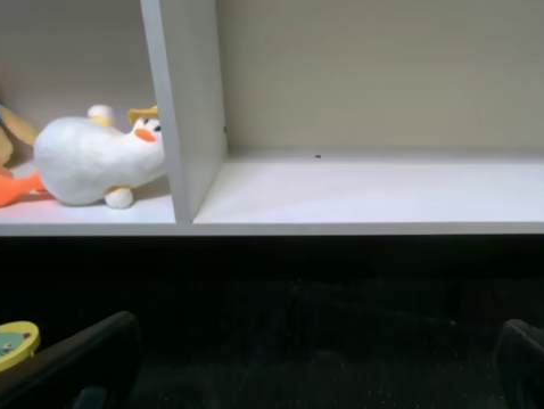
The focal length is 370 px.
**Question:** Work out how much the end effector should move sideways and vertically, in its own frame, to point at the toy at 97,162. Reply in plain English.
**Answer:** Aligning the claw with the toy at 97,162 in the gripper's frame takes 18.8 cm to the left and 3.9 cm down.

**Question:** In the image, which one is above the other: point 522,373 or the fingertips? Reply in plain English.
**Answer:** The fingertips appear above point 522,373 in the image.

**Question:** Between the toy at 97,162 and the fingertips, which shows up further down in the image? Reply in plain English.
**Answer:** The fingertips are further down in the image.

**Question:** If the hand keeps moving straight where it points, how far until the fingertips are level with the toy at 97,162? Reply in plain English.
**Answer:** 21.2 cm ahead.

